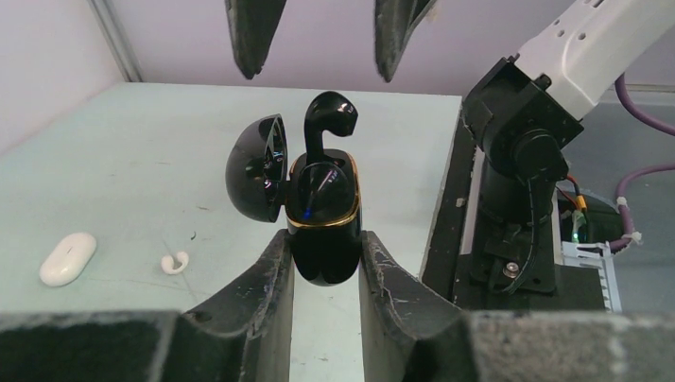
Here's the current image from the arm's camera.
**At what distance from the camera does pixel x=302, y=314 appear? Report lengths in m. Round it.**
0.36 metres.

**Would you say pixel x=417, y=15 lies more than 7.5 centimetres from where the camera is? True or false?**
True.

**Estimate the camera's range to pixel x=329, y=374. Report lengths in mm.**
315 millimetres.

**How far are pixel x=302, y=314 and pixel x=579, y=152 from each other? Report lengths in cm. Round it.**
38 centimetres.

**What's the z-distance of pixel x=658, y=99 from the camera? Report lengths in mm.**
549 millimetres.

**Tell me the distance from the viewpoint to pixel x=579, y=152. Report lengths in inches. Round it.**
19 inches.

